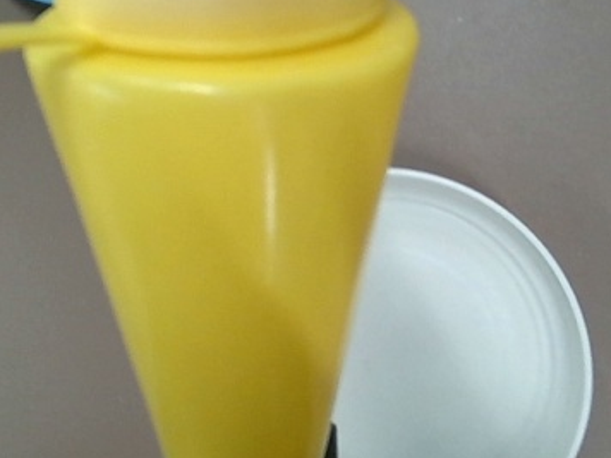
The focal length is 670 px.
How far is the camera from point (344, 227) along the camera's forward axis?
0.10 meters

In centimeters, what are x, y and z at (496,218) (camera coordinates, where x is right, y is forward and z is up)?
(9.2, 31.7, 0.5)

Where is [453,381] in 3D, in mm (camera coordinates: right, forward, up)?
(76, 340, -78)

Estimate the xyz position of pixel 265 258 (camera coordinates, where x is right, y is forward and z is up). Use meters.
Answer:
(-0.005, 0.091, -0.004)

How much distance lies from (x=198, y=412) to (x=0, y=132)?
34.4cm

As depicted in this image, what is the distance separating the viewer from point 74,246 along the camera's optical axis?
1.269ft

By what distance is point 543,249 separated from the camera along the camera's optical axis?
1.023ft

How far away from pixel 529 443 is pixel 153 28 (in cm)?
30.7

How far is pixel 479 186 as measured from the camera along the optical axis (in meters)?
0.34

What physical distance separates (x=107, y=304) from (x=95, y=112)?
0.32 meters

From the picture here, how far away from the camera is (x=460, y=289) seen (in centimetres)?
33.5

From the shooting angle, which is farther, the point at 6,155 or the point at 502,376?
the point at 6,155

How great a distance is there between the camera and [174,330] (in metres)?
0.09

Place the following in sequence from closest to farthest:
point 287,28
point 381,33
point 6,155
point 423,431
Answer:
point 287,28
point 381,33
point 423,431
point 6,155

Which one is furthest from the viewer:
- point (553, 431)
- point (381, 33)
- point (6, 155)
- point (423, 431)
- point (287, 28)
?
point (6, 155)

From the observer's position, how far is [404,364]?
0.34 metres

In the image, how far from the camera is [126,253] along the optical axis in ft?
0.31

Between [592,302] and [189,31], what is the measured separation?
0.979 feet

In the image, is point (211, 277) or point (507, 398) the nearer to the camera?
point (211, 277)

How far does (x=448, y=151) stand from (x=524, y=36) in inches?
2.66

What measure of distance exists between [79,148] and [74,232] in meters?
0.31

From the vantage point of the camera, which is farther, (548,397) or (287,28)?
(548,397)

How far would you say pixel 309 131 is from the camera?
9.1cm
